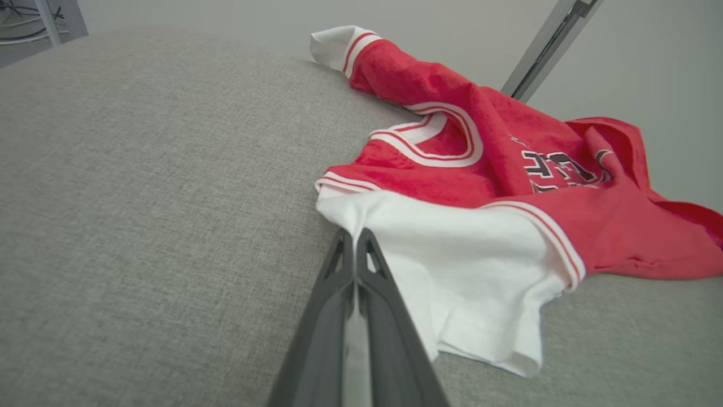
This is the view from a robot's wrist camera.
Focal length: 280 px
The spot at x=515, y=356 appears at a camera distance of 11.7 cm.
Measured from the camera, the spot at x=497, y=357 is 12.0 cm away.
The image puts the spot at x=107, y=292 at a depth of 10.1 cm.
The distance between the lens and the spot at x=222, y=294 is 11.0 cm.
The spot at x=473, y=186 has a depth from the camera of 18.3 cm.
The spot at x=547, y=123 is at a depth of 29.1 cm.
